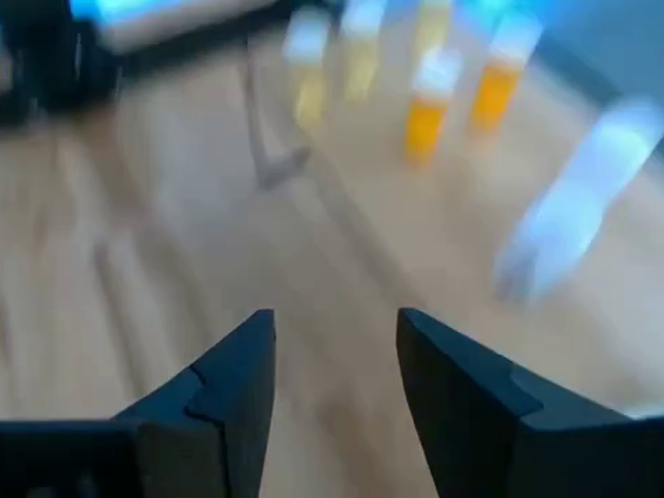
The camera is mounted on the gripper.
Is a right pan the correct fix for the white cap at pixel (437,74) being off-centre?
Yes
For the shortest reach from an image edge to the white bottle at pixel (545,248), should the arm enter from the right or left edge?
Right
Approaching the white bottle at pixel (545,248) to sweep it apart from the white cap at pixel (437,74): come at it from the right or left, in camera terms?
Left
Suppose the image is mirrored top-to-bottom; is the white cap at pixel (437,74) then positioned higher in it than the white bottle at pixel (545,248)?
No
